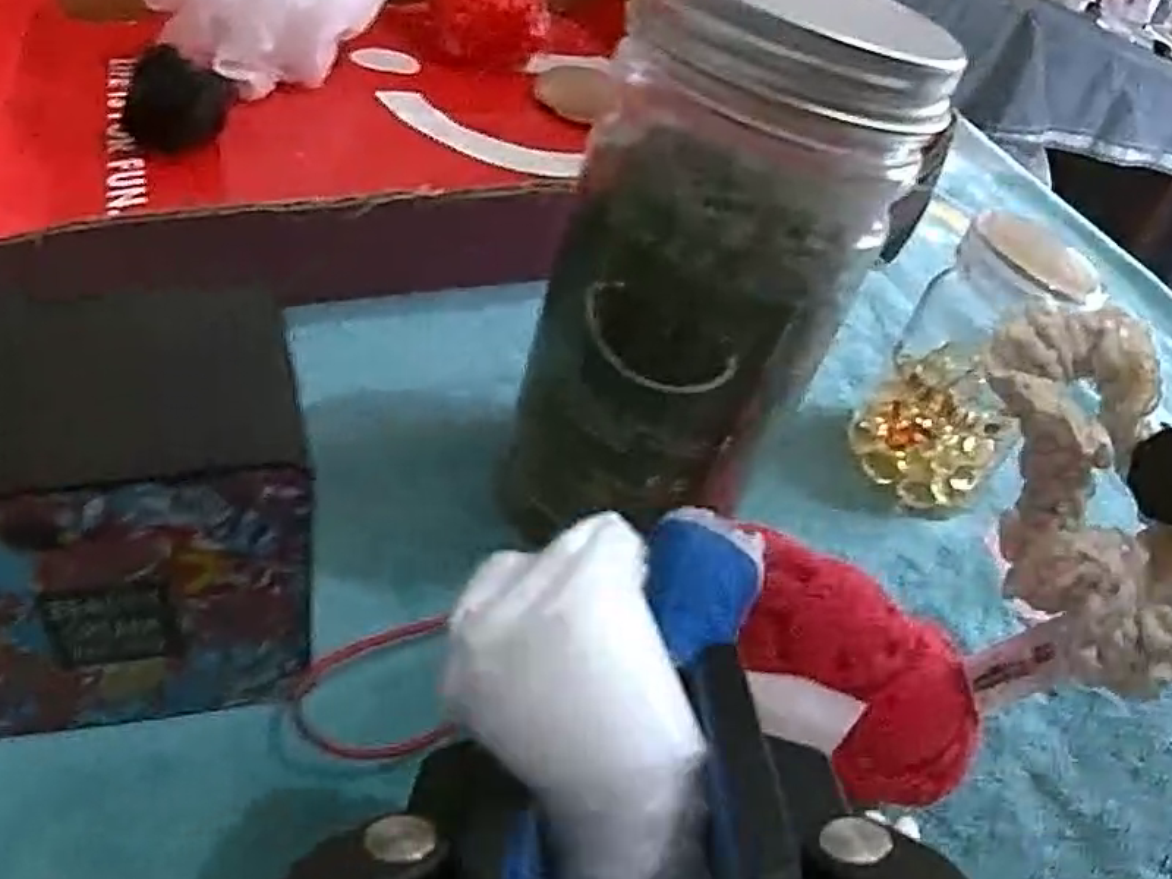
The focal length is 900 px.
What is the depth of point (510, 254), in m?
0.256
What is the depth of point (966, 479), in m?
0.238
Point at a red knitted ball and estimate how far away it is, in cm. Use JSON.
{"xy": [487, 5], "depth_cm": 36.3}
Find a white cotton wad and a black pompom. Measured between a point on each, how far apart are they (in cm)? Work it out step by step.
White cotton wad: at (560, 673), depth: about 8.4 cm
Black pompom: at (177, 104), depth: about 26.0 cm
Gap in the image plane: about 19.7 cm
Depth gap = 26.0 - 8.4 = 17.6 cm
Distance = sqrt(gap in the image plane^2 + depth gap^2) = sqrt(19.7^2 + 17.6^2) = 26.4 cm
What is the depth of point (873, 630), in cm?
16.9
